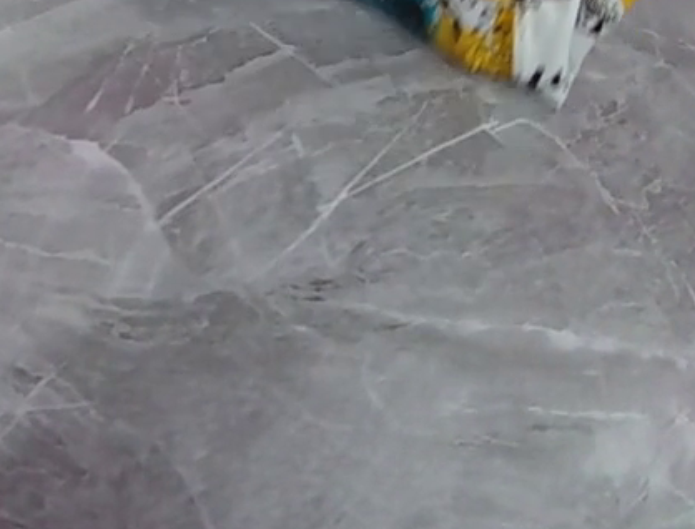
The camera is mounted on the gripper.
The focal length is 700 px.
> Roughly how far is the spot at pixel (408, 335) from the spot at pixel (388, 167) in the actual scene?
Approximately 71 millimeters.
> Find the depth of the spot at pixel (398, 363).
Approximately 241 millimeters.
> Give me the range from the camera to the spot at pixel (642, 62).
Approximately 352 millimeters.
> Depth reading at the spot at pixel (388, 167)?
Approximately 278 millimeters.
> From the camera, how far is the spot at pixel (662, 483)?
Approximately 241 millimeters.
